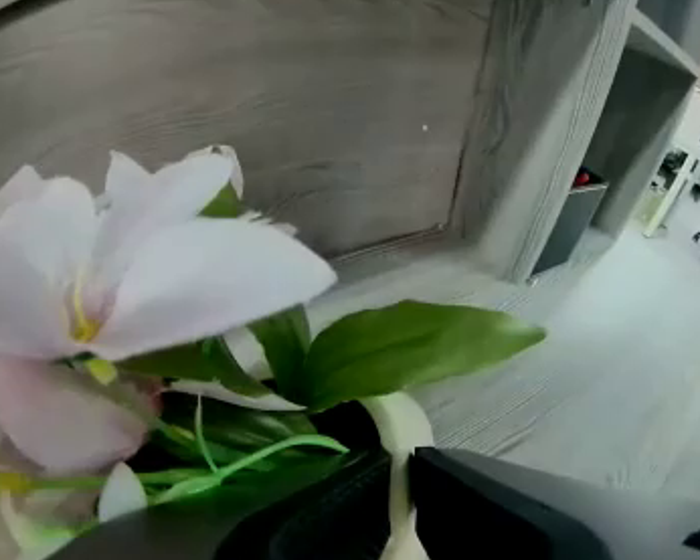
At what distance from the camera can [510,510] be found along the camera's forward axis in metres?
0.05

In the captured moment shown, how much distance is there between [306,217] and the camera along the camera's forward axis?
30.9cm

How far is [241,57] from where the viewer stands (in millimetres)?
195

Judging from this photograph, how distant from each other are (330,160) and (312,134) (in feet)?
0.10

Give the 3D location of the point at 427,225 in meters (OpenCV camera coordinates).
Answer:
(0.099, -0.072, 0.382)

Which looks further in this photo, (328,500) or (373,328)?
(373,328)

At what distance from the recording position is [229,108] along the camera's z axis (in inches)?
8.49

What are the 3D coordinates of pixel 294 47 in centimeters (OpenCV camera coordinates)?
(-4.7, -17.5, 20.3)

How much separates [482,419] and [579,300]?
20.1 cm

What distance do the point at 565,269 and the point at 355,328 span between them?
34.6 cm

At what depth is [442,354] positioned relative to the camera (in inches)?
3.79

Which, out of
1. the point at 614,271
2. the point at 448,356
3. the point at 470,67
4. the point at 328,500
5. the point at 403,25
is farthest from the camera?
the point at 614,271

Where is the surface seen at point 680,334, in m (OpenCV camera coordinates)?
(0.399, 0.062, 0.240)

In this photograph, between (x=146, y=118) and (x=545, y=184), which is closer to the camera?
(x=146, y=118)

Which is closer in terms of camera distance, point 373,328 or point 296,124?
point 373,328

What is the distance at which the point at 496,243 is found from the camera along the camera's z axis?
319mm

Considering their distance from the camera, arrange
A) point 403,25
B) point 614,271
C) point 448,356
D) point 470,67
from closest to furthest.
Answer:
point 448,356 < point 403,25 < point 470,67 < point 614,271

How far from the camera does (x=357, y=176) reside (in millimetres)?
302

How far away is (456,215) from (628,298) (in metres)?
0.25

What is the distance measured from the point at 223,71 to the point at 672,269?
0.63m

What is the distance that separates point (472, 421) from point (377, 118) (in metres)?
0.28

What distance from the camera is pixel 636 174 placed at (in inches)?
12.64

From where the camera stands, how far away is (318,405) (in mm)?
106
